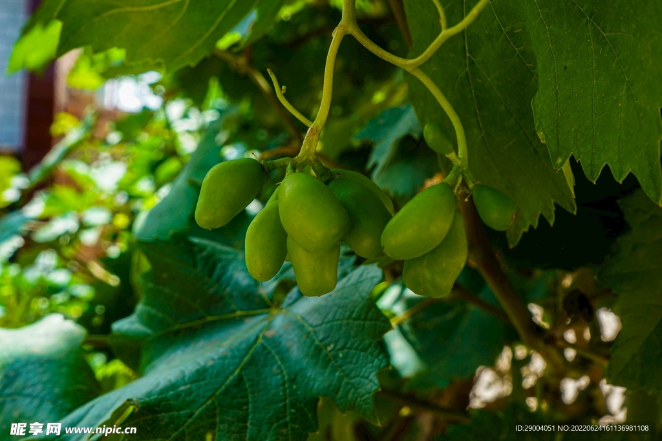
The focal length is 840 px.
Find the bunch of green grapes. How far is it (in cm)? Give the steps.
Location: (349, 222)
Edges: (195, 212), (507, 227)
Apparent size = √((507 - 195)² + (227 - 212)²) = 312 px
Actual size ≈ 9.0 cm
Distance from the camera = focal length × actual size / apparent size = 840 × 9.0 / 312 = 24.2 cm
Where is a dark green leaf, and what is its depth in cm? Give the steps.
Location: (456, 336)
Edges: (410, 384), (495, 302)
Apparent size = √((495 - 410)² + (384 - 302)²) = 118 px
Actual size ≈ 5.8 cm
Distance from the camera = focal length × actual size / apparent size = 840 × 5.8 / 118 = 41.3 cm
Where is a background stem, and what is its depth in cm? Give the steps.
Location: (502, 285)
Edges: (458, 199), (554, 370)
Apparent size = √((554 - 458)² + (370 - 199)²) = 196 px
Actual size ≈ 7.9 cm
Distance from the camera = focal length × actual size / apparent size = 840 × 7.9 / 196 = 33.9 cm
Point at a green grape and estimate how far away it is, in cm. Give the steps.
Location: (439, 264)
Edges: (416, 293), (463, 220)
Apparent size = √((463 - 416)² + (293 - 220)²) = 87 px
Actual size ≈ 2.5 cm
Distance from the camera = focal length × actual size / apparent size = 840 × 2.5 / 87 = 24.1 cm
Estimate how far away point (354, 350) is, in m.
0.31
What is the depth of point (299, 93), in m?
0.52
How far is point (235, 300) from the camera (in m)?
0.35
